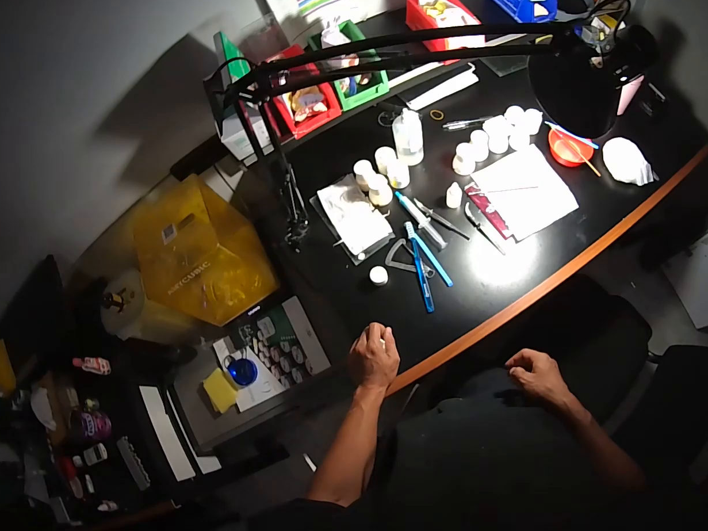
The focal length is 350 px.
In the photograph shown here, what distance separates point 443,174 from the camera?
2.404 feet

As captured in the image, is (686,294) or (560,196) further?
(686,294)

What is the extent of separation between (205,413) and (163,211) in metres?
0.565

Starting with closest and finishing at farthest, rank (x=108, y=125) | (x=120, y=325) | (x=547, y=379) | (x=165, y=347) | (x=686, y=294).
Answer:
(x=547, y=379), (x=108, y=125), (x=120, y=325), (x=165, y=347), (x=686, y=294)

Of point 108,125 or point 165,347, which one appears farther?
point 165,347

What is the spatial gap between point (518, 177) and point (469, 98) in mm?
270

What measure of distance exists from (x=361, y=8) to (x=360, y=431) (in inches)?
32.66

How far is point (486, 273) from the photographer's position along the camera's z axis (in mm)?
653

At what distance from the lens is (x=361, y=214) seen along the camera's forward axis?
74.8cm

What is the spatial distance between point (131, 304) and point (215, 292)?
248 millimetres

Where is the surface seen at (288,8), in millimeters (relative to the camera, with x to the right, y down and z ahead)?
(-146, -512, 563)

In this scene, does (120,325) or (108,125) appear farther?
(120,325)

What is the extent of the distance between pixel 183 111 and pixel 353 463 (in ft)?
2.408

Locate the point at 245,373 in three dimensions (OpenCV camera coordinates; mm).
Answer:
(-290, 283, 868)

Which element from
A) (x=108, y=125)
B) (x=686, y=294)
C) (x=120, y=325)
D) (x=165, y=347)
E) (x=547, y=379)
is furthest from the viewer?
(x=686, y=294)

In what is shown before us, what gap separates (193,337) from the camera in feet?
2.989

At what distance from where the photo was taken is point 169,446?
2.543 ft

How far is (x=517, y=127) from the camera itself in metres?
0.693

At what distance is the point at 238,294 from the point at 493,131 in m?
0.740

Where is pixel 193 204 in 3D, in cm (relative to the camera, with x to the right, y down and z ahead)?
(-33.2, -12.3, 66.8)

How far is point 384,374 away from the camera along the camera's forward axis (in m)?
0.602

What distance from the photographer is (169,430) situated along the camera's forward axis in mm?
832

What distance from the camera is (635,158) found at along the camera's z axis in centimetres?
60.7
